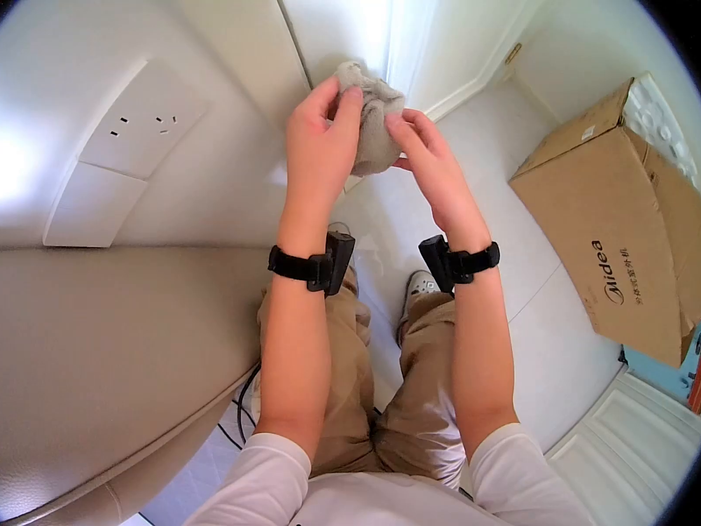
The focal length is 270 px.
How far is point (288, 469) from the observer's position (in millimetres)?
213

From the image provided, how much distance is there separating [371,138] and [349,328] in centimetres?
23.6

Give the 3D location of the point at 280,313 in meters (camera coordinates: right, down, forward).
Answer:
(-0.070, 0.051, 0.262)

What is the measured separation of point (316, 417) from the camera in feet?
0.909

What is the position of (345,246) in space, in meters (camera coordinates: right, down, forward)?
(-0.005, -0.019, 0.310)

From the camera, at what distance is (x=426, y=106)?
61.9 cm

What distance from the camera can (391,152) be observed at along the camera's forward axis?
10.75 inches

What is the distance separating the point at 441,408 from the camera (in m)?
0.339

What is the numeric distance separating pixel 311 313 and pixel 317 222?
0.306 feet

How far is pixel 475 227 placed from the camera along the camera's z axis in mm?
255

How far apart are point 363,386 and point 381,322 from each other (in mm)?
461

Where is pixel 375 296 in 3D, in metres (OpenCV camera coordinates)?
(0.091, 0.121, 0.987)

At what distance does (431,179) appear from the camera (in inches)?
9.89

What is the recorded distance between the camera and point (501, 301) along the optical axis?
0.906ft

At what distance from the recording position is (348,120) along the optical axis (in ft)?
0.703
